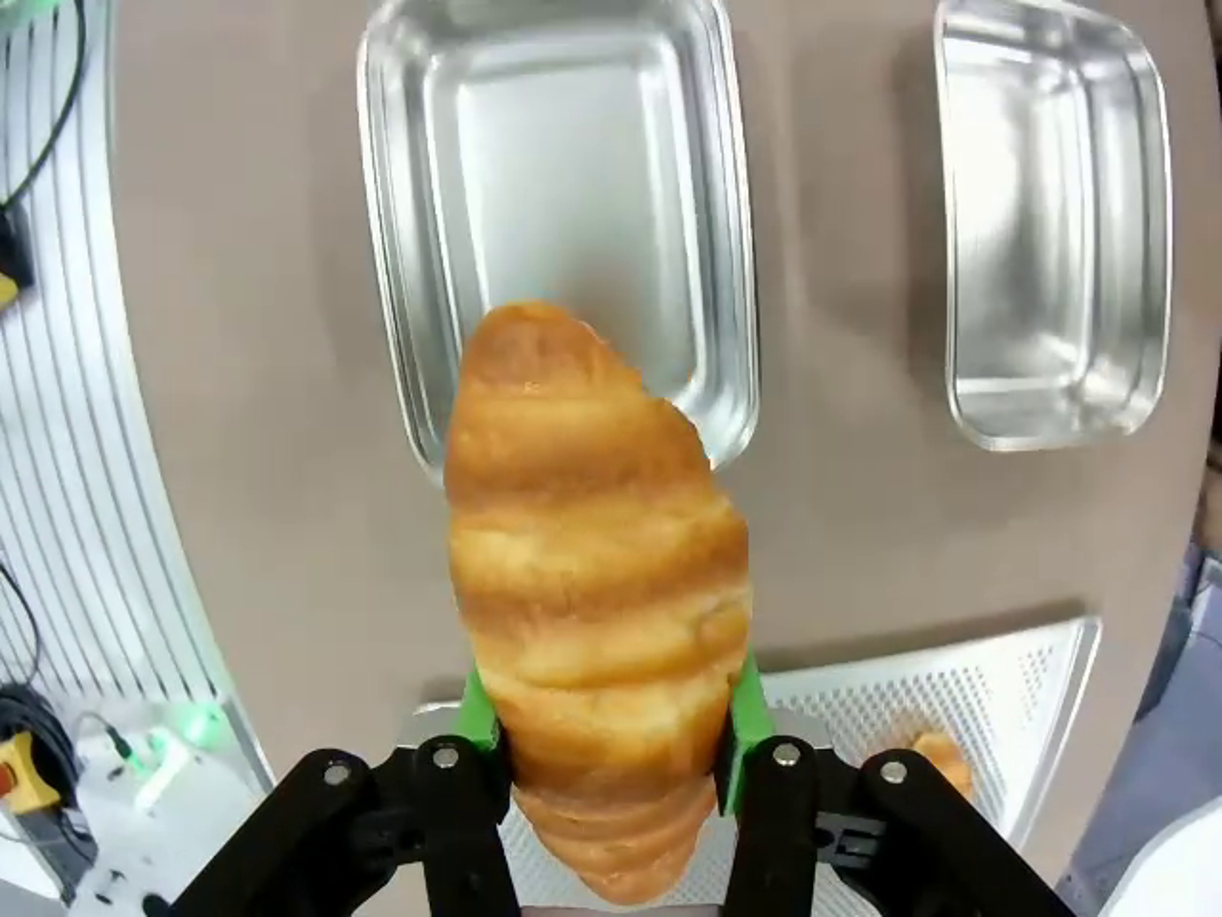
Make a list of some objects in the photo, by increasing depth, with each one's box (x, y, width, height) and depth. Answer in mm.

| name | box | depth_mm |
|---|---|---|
| silver metal tray | [936, 0, 234, 451] | 255 |
| silver metal tray | [357, 0, 401, 481] | 260 |
| white perforated basket | [500, 617, 600, 300] | 368 |

